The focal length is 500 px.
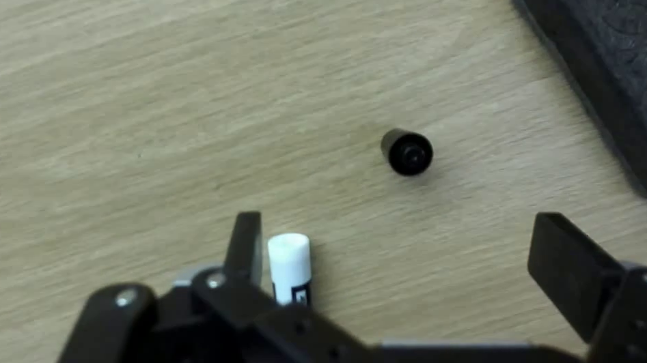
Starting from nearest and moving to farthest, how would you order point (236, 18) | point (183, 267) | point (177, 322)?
point (177, 322) → point (236, 18) → point (183, 267)

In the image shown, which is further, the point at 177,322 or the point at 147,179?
the point at 147,179

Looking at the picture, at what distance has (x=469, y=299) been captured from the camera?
0.249 m

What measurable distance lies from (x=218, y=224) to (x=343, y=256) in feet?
0.199

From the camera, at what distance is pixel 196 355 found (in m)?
0.115

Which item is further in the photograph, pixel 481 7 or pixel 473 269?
pixel 473 269

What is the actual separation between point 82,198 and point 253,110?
8.6 cm

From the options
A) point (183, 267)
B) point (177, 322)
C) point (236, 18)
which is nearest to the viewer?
point (177, 322)

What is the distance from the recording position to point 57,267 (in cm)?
22.4

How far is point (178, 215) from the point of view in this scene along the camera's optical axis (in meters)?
0.225

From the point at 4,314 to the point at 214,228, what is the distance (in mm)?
106

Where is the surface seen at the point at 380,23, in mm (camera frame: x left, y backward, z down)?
(-24, -215, -68)

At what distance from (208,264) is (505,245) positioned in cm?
14.1

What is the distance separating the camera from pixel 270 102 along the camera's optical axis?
218mm

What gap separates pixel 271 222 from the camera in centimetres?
23.0

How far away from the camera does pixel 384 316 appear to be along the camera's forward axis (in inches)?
9.73

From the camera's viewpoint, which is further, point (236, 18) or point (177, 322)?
point (236, 18)

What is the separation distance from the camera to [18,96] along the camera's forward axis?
0.206 m

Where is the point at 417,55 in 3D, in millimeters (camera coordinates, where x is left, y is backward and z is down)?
(-41, -220, -55)

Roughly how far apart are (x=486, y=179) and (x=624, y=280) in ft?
0.390

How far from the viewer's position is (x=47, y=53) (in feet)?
0.667

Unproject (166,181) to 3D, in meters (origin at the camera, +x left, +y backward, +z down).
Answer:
(0.070, -0.221, 0.000)

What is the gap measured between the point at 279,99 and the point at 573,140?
13.7cm
